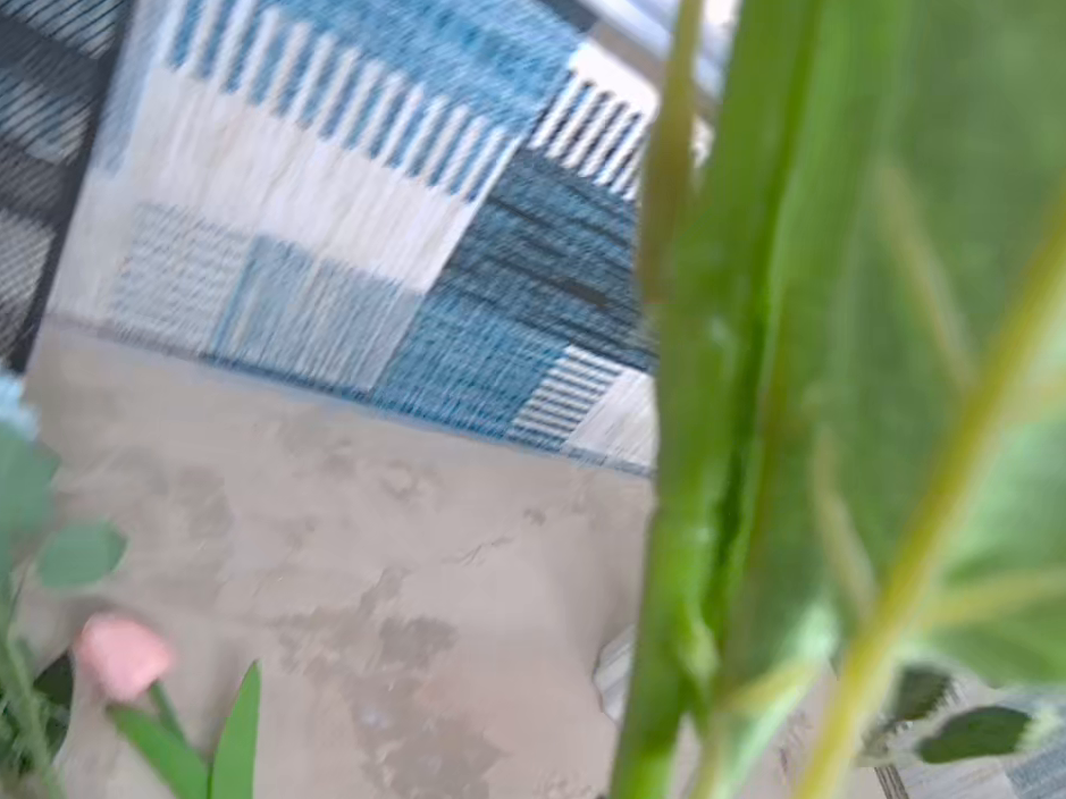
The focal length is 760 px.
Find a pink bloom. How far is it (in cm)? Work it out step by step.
Position in the image: (122, 650)
Edge pixels: (87, 621), (151, 684)
Span in pixels = sqrt((151 - 87)**2 + (684 - 621)**2) = 90 px
Actual span ~ 4.3 cm
Depth = focal length * actual span / span in pixels = 760 * 4.3 / 90 = 36.3 cm
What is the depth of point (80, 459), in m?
0.467
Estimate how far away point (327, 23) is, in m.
0.441
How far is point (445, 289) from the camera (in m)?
0.602
